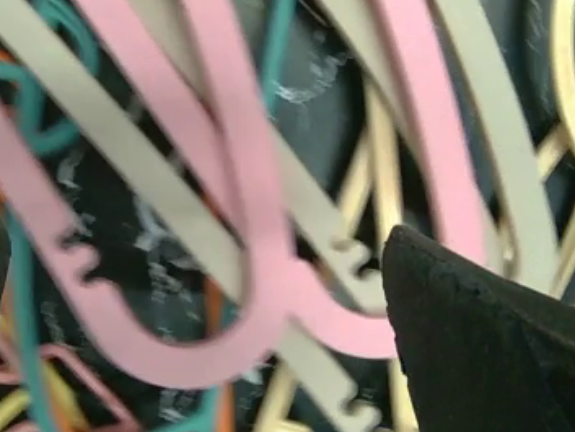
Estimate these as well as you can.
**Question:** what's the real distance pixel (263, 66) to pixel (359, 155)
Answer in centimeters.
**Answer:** 5.5 centimeters.

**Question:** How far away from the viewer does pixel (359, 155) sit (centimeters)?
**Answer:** 26.7 centimeters.

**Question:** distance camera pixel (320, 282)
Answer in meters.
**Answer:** 0.243 meters.

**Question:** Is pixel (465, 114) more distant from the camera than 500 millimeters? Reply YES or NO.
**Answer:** NO.

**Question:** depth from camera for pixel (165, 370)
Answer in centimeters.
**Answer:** 23.4 centimeters.

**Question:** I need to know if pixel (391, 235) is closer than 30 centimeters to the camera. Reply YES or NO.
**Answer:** YES.

